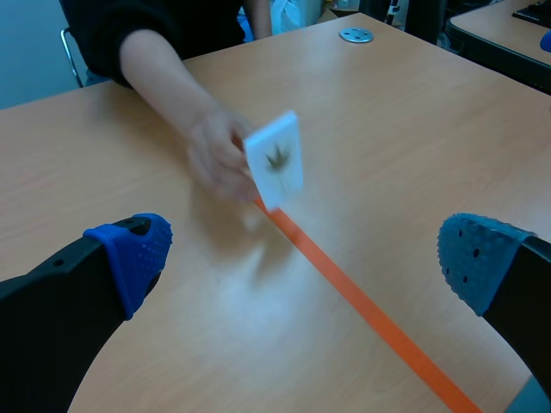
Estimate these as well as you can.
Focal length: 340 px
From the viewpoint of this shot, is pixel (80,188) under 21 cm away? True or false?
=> false
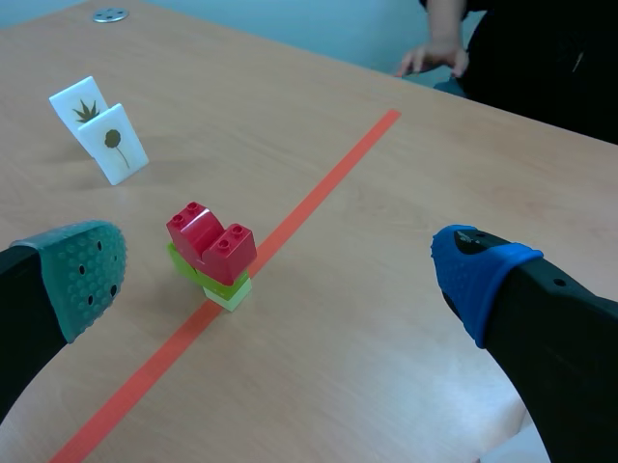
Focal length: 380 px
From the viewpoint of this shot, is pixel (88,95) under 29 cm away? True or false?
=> false
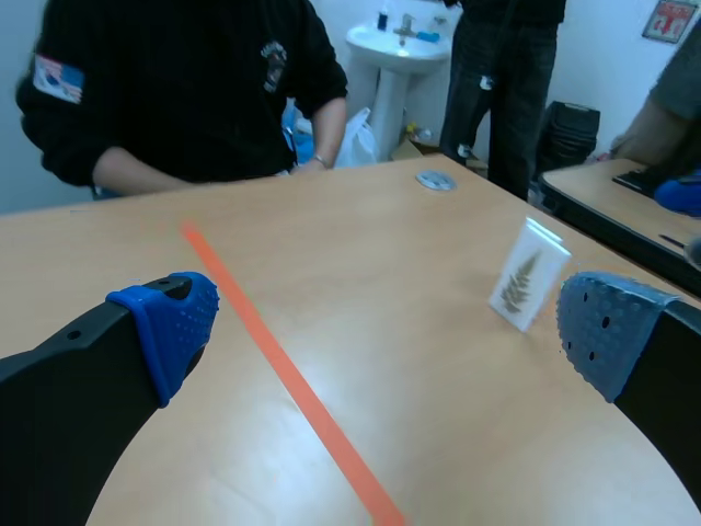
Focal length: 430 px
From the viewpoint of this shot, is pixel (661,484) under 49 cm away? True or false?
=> true
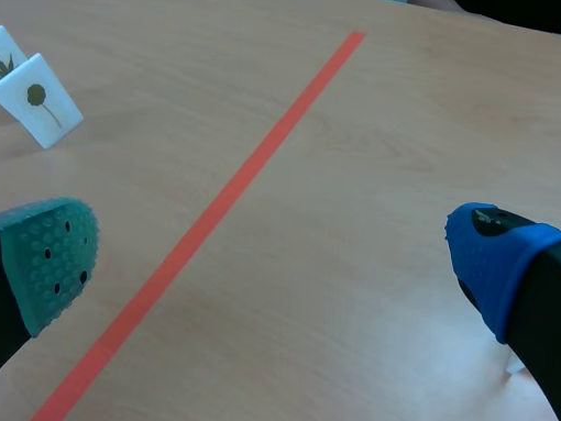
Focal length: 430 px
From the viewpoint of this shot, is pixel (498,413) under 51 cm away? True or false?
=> true
